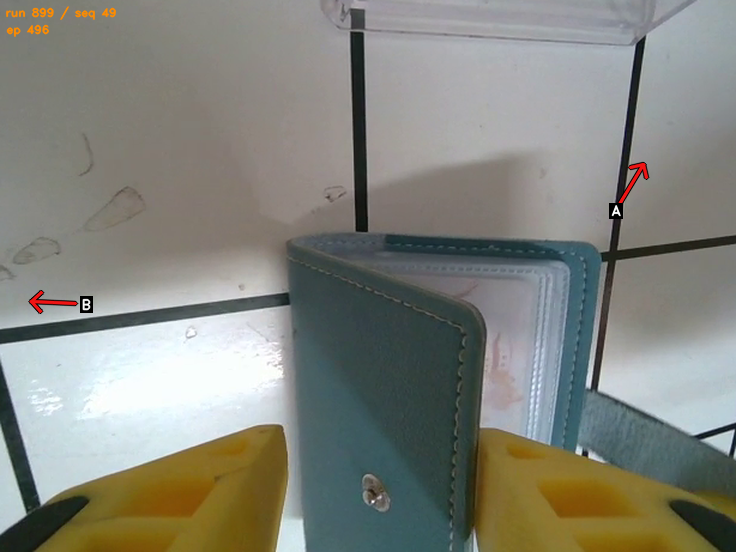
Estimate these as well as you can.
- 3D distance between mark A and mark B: 7.8 inches.
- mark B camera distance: 4.7 inches.
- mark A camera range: 6.8 inches.
